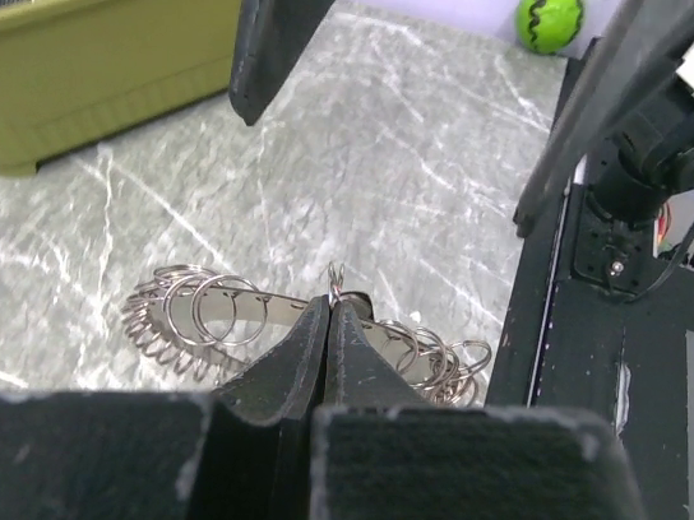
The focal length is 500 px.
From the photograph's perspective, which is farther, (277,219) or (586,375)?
(277,219)

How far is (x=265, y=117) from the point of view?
550 mm

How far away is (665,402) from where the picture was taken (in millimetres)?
390

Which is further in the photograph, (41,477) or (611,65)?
(611,65)

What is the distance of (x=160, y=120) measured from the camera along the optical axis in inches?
21.32

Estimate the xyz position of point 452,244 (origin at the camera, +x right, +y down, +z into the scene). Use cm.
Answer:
(9.9, -1.5, 46.9)

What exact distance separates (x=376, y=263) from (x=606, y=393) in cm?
21.6

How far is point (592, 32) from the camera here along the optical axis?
2.111 feet

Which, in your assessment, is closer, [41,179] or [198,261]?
[198,261]

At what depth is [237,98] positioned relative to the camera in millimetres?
130

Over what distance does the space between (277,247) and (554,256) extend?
0.259 meters

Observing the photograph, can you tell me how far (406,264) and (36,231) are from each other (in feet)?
1.118

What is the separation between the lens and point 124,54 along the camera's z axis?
0.441 metres

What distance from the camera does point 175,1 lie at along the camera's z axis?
429 mm

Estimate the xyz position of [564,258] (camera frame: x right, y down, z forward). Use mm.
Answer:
(203, -2, 461)

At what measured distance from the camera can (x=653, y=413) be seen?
1.261ft

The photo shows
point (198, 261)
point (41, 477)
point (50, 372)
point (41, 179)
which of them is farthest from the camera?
point (41, 179)

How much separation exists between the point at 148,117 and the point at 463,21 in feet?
1.465

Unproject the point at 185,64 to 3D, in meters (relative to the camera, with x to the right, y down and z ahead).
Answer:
(-0.159, -0.193, 0.489)

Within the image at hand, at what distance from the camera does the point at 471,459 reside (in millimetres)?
31

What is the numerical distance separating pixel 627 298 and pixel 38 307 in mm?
506

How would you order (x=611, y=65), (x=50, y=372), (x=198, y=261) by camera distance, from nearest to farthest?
1. (x=611, y=65)
2. (x=50, y=372)
3. (x=198, y=261)

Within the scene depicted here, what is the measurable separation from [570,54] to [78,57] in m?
0.583
